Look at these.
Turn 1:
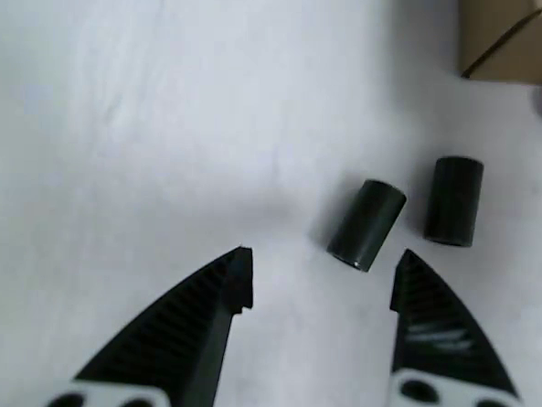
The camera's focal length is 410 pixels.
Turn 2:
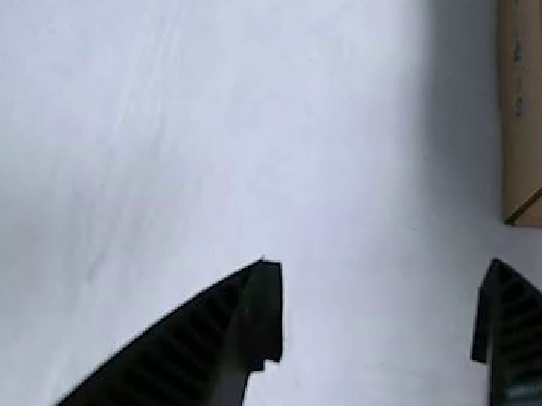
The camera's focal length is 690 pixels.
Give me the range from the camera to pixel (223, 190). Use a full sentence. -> Relative to the camera, pixel (223, 190) sits at a depth of 24.8 centimetres.
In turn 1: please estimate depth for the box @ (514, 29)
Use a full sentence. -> The box @ (514, 29) appears at a camera distance of 14.3 centimetres.
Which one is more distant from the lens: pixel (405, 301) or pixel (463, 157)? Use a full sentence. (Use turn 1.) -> Out of pixel (405, 301) and pixel (463, 157), the one further from the camera is pixel (463, 157).
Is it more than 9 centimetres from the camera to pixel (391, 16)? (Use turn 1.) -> Yes.
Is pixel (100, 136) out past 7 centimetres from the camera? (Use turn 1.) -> Yes.
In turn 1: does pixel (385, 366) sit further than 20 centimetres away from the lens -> No.
